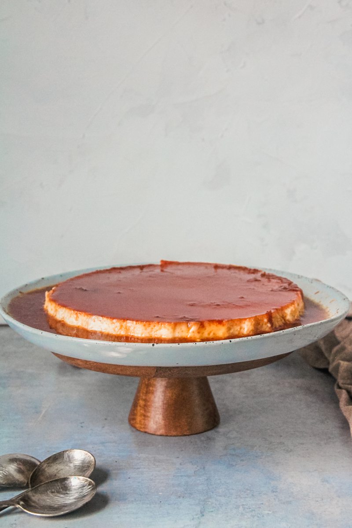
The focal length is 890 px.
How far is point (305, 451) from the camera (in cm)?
75.2
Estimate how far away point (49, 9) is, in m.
1.054
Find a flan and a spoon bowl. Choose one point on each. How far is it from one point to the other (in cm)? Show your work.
Flan: at (172, 302), depth ≈ 76.0 cm
Spoon bowl: at (63, 466), depth ≈ 71.2 cm
Gap in the image plane ≈ 15.5 cm
Depth gap = 76.0 − 71.2 = 4.8 cm
Total distance = √(gap in the image plane² + depth gap²) = √(15.5² + 4.8²) = 16.2 cm
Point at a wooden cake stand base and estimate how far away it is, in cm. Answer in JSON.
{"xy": [173, 394], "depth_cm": 77.6}
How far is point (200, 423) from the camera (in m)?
0.784
